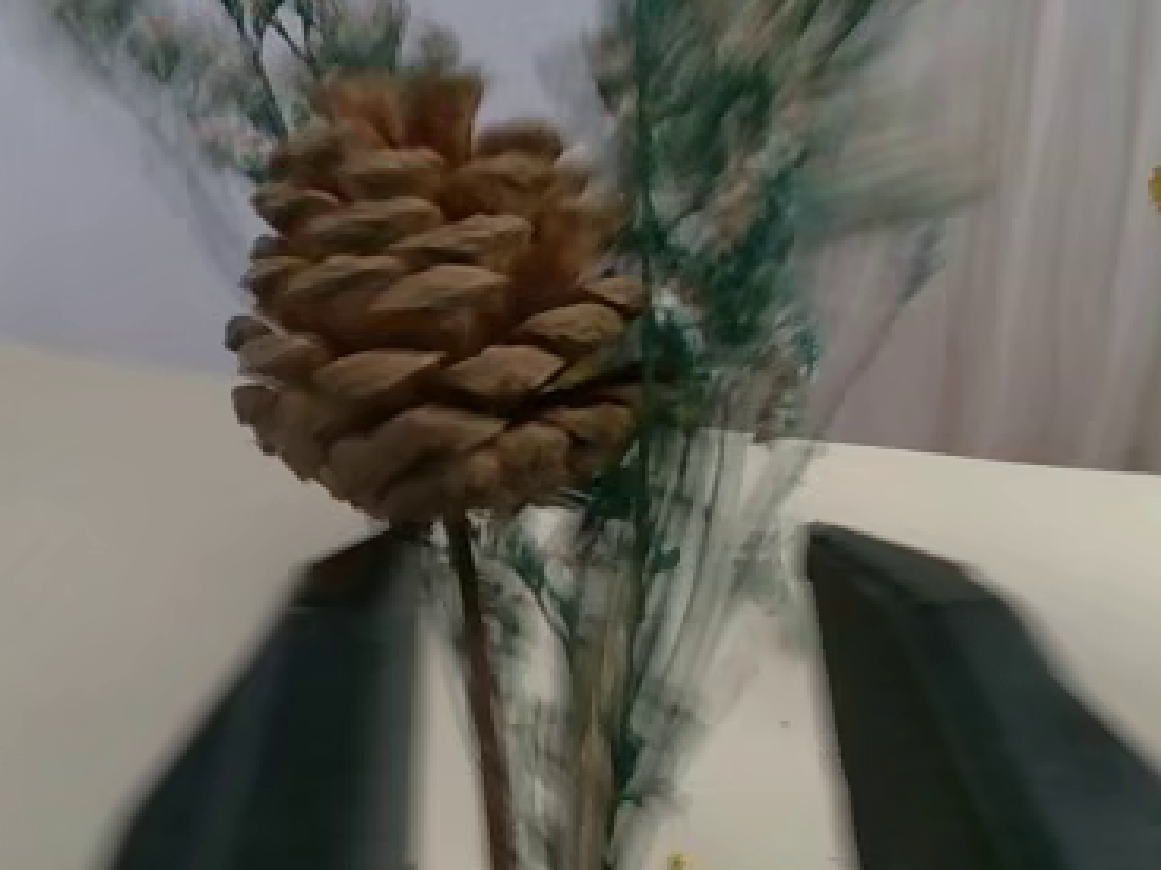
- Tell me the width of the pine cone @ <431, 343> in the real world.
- 0.035 meters
